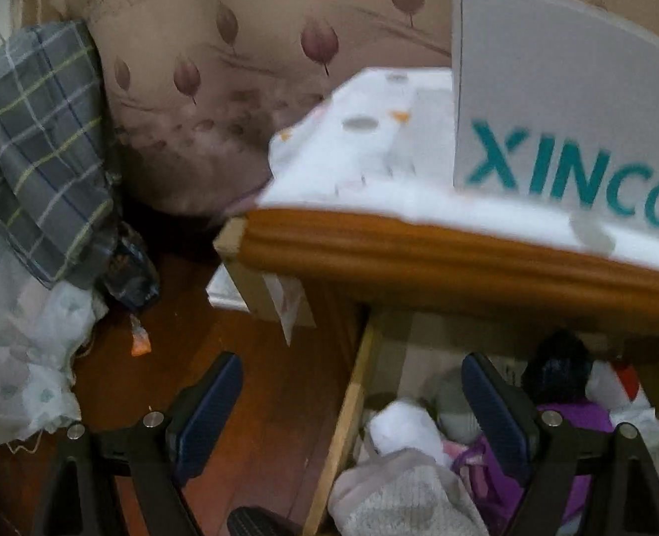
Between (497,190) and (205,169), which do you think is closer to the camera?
(497,190)

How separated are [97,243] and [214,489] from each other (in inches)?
23.68

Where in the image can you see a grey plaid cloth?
(45, 142)

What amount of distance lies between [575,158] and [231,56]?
0.526m

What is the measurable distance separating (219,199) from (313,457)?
569mm

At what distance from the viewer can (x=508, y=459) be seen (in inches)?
2.40

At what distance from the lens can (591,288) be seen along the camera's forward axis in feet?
0.364

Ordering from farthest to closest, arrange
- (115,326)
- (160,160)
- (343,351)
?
(115,326)
(160,160)
(343,351)

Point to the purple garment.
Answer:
(573, 421)

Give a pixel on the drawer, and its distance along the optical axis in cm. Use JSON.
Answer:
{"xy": [349, 406], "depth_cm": 23.4}

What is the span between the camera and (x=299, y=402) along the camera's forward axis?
562mm

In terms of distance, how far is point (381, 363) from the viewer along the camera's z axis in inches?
12.74

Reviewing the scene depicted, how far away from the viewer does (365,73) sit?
38.0cm

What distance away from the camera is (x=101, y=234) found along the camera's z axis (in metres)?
0.594

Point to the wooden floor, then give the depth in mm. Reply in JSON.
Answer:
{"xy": [254, 332], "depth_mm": 693}

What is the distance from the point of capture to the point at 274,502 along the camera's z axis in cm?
42.9

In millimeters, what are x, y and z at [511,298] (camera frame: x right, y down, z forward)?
(86, 14, 127)

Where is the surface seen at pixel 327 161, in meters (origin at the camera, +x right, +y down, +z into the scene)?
(-0.002, -0.070, 0.194)

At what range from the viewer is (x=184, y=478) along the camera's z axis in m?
0.062

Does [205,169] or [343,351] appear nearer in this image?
[343,351]

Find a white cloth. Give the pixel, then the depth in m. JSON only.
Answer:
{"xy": [403, 426], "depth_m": 0.236}

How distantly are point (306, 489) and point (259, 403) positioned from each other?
7.84 inches

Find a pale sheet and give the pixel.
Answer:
(10, 356)
